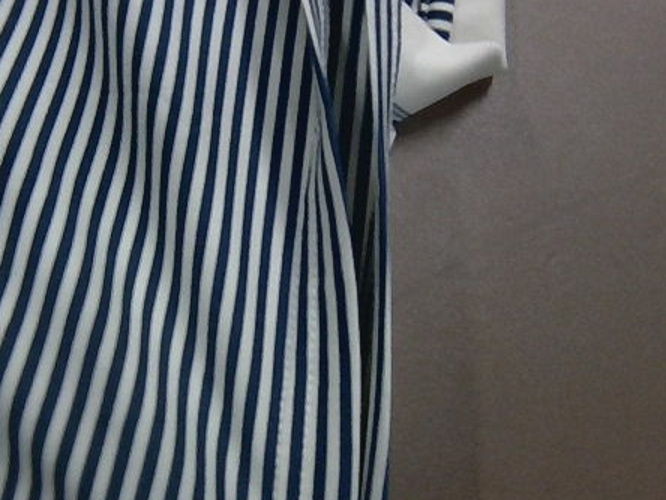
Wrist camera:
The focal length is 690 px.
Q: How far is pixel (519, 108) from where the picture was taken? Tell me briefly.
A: 22.9 centimeters.
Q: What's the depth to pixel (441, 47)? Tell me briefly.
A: It's about 21.6 centimeters away.
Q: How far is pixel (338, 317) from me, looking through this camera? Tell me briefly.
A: The depth is 18.2 centimeters.
